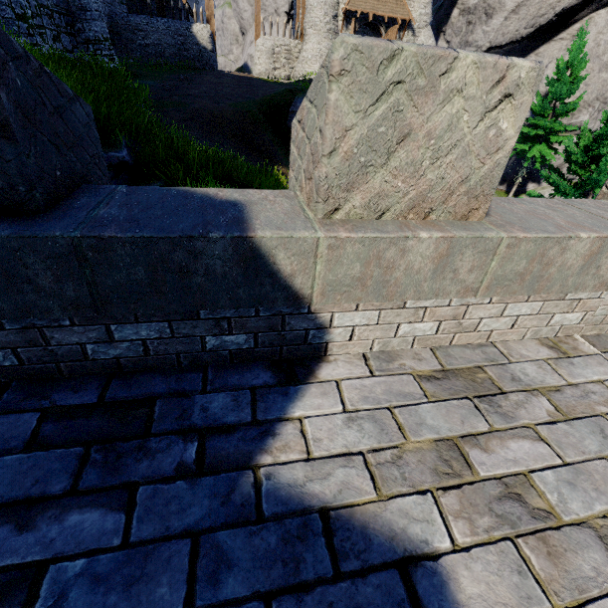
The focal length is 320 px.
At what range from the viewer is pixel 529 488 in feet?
6.11

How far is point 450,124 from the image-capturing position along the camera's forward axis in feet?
6.51

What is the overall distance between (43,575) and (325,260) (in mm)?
2025

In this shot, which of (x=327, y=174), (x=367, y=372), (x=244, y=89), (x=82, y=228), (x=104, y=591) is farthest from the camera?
(x=244, y=89)

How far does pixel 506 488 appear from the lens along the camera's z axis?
185 centimetres

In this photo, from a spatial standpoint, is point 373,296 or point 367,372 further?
point 367,372

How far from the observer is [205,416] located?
2.05 m

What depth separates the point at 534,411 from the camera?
7.56 feet

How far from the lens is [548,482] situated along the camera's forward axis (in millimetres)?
1873

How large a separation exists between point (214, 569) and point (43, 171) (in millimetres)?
2305

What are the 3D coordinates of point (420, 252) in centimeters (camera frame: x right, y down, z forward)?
(80, -35, 217)

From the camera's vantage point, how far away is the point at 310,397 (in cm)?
224

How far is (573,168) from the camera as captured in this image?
12941 millimetres

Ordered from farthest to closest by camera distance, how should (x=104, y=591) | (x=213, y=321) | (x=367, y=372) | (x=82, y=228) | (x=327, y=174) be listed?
(x=367, y=372) → (x=213, y=321) → (x=327, y=174) → (x=82, y=228) → (x=104, y=591)

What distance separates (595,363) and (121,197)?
4054 mm

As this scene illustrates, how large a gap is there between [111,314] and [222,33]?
284 feet

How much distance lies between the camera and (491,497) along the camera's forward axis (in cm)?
180

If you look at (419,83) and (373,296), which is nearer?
(419,83)

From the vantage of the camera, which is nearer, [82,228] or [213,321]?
[82,228]

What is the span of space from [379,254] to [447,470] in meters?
1.39

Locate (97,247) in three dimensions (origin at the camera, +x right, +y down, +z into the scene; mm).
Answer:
(-1127, -310, 1745)

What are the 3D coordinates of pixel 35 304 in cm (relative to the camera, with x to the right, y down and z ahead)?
(-156, 1, 187)

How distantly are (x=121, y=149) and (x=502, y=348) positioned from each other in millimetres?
8266
